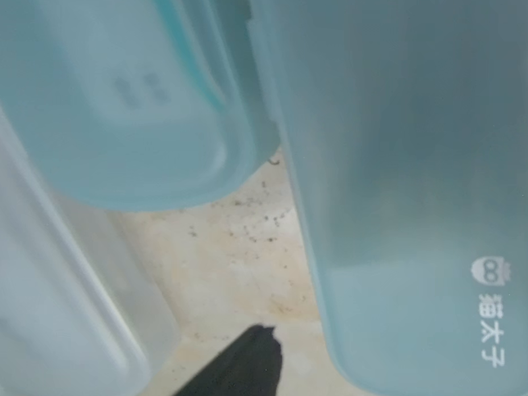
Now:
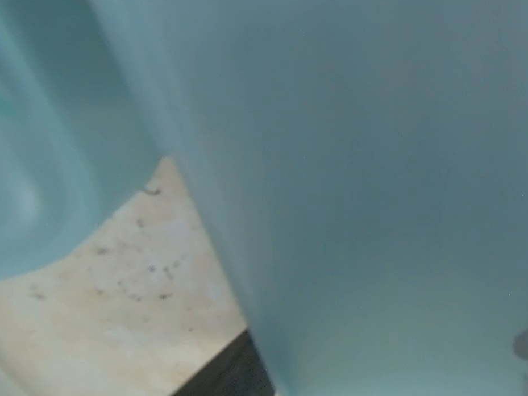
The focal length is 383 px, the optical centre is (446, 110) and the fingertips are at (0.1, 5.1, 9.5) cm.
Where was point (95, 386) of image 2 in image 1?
[216, 309]
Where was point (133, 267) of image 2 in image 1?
[255, 216]
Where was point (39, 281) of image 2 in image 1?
[195, 222]
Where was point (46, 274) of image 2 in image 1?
[201, 217]
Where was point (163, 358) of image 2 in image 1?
[264, 289]
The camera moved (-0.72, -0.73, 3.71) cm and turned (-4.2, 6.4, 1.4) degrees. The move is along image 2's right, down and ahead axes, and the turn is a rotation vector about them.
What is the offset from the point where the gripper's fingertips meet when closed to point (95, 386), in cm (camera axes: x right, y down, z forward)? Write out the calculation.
Same point in image 1: (216, 309)
Lens distortion: small
Without the rotation = (216, 309) rotated by (4.2, -6.4, -1.4) degrees = (168, 294)
Disparity in y = 294 - 386 = -92 px
Pixels from centre = 294 - 110 = 184 px
Depth = (focal length * move down - pixels from centre * move ahead) / disparity = (383 * (-0.73) - 184 * 3.71) / (-92) = (-279.59 - 682.64) / (-92) = -962.23 / (-92) = 10.5 cm
Right of the camera ~ -9.7 cm
Down from the camera ~ 7.1 cm
Offset = (right, down, depth) - fingertips = (-9.7, 7.1, 10.5) - (0.1, 5.1, 9.5) = (-9.8, 2.0, 1.0) cm
Between the fingers? no
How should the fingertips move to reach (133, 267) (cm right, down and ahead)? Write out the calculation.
Same point in image 1: (255, 216)
Lens distortion: small
Without the rotation = (255, 216) rotated by (4.2, -6.4, -1.4) degrees = (205, 197)
Disparity in x = 205 - 133 = 72 px
Pixels from centre = 205 - 446 = -241 px
Depth = (focal length * move right - pixels from centre * move ahead) / disparity = (383 * (-0.72) - (-241) * 3.71) / 72 = (-275.76 - (-894.11)) / 72 = 618.35 / 72 = 8.6 cm
Right of the camera ~ -7.0 cm
Down from the camera ~ 3.3 cm
Offset = (right, down, depth) - fingertips = (-7.0, 3.3, 8.6) - (0.1, 5.1, 9.5) = (-7.1, -1.8, -0.9) cm
Between the fingers? no
